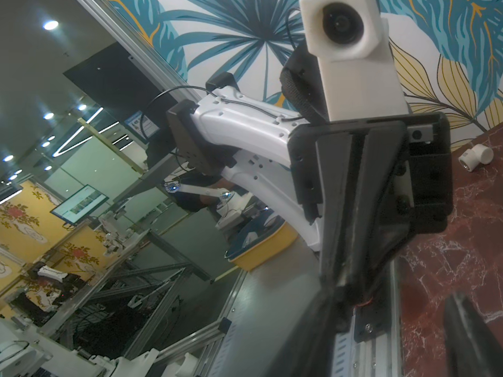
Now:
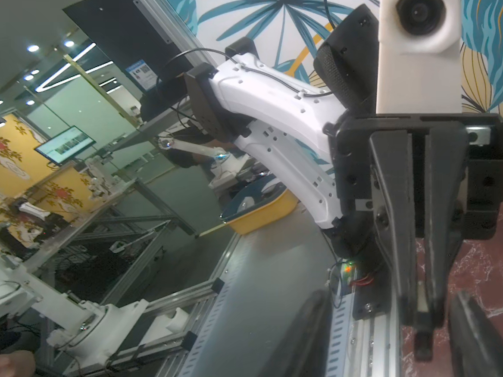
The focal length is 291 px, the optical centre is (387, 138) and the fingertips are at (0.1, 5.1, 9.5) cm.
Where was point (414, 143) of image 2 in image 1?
[354, 143]
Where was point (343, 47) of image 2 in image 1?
[301, 69]
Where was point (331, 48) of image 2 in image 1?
[290, 72]
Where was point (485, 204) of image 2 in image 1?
[435, 198]
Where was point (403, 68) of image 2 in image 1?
[340, 76]
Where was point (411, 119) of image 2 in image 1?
[357, 123]
